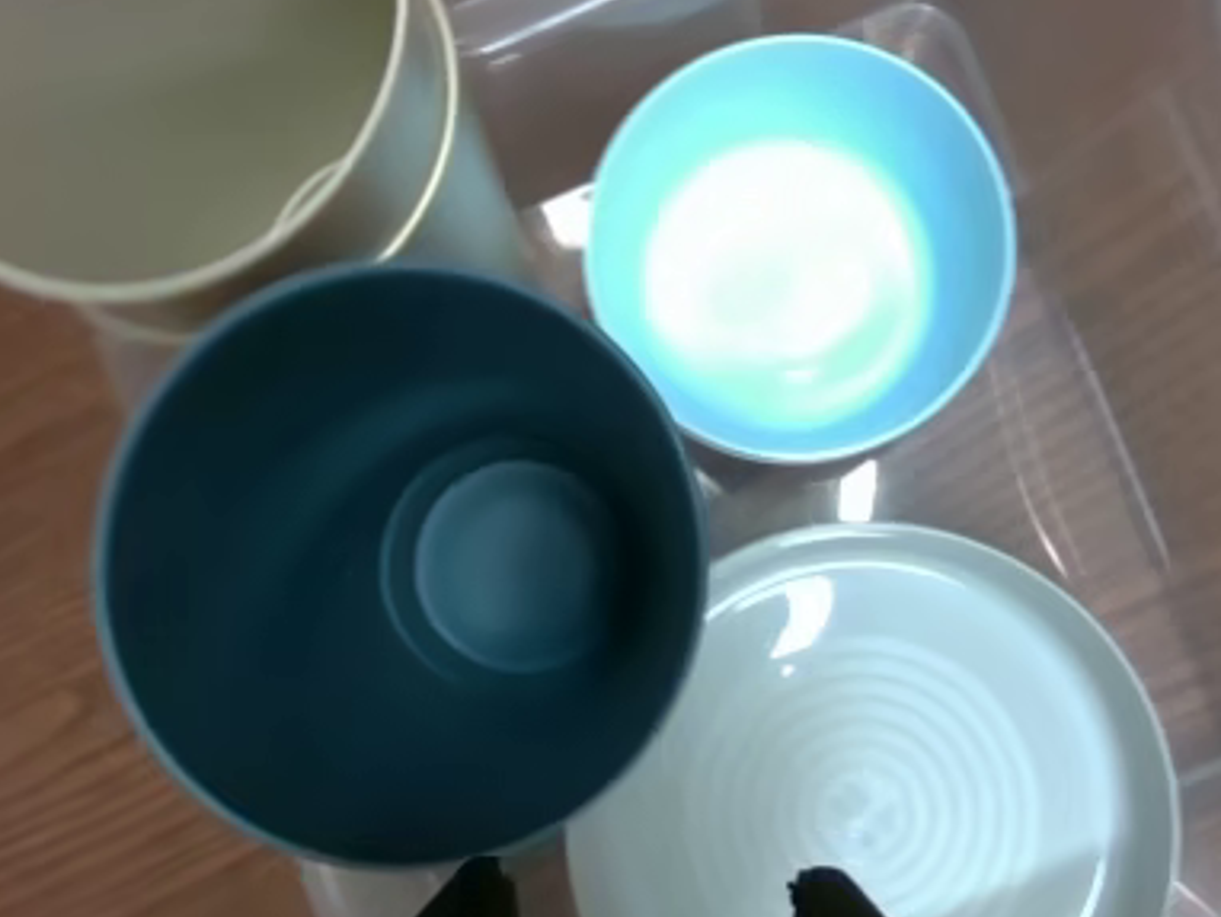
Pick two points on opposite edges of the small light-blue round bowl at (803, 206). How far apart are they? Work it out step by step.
Actual size ≈ 12.2 cm
Edges: (671, 76), (937, 411)
Size in the image = sqrt((937 - 671)^2 + (411 - 76)^2) = 428 px
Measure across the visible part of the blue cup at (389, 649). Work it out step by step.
Actual size ≈ 9.3 cm
Edges: (363, 864), (437, 274)
Size in the image = sqrt((437 - 363)^2 + (864 - 274)^2) = 595 px
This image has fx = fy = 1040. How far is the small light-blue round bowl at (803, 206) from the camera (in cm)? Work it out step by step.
Depth = focal length * actual size / size in the image = 1040 * 12.2 / 428 = 29.6 cm
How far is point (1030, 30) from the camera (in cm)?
31.1
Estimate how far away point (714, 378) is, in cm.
31.2
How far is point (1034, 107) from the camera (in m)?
0.329
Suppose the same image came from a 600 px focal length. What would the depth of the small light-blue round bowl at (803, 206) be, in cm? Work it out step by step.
Depth = focal length * actual size / size in the image = 600 * 12.2 / 428 = 17.1 cm
